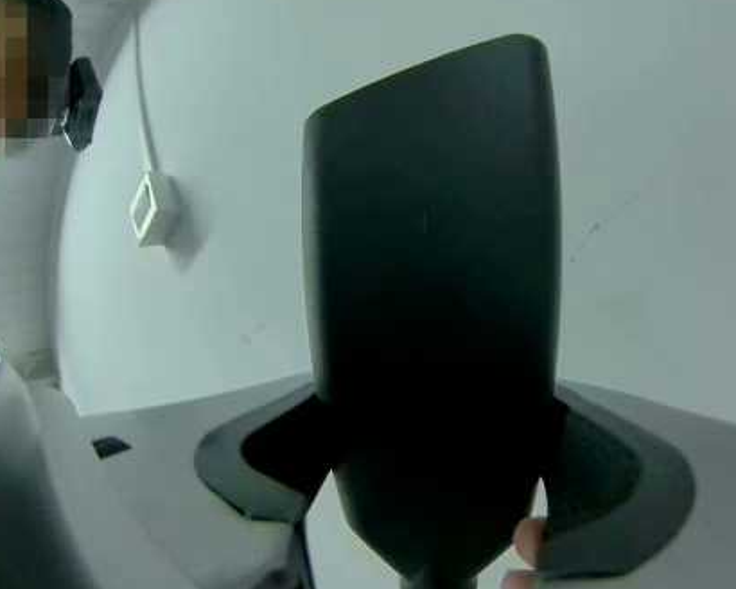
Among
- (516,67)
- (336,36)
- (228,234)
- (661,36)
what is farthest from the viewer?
(228,234)

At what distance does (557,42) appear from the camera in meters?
0.139

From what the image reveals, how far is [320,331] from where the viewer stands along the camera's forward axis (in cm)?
9.2

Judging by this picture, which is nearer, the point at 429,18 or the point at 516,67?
the point at 516,67

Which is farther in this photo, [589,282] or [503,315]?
[589,282]

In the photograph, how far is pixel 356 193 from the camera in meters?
0.073

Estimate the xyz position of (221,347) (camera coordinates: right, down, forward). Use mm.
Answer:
(-211, 80, 393)

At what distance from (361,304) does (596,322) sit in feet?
0.730

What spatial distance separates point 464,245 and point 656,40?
1.070ft

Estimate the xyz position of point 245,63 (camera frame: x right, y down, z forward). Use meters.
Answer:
(-0.200, -0.314, 0.304)

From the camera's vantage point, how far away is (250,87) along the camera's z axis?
30.4 cm

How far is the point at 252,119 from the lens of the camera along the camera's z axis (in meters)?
0.309

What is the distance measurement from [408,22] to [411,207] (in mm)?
293

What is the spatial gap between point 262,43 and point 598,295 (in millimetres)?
513

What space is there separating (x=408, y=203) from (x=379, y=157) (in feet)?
0.051

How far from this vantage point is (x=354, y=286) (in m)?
0.080

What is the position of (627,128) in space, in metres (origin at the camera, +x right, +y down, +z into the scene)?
(0.217, -0.136, 0.133)

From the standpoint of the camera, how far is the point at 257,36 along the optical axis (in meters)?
0.289

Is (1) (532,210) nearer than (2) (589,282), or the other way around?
(1) (532,210)

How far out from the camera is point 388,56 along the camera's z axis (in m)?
0.216

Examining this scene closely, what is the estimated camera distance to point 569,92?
14.9 cm

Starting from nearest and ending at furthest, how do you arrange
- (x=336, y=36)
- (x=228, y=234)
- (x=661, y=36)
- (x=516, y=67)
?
(x=516, y=67)
(x=661, y=36)
(x=336, y=36)
(x=228, y=234)

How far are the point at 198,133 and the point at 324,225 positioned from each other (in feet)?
1.435
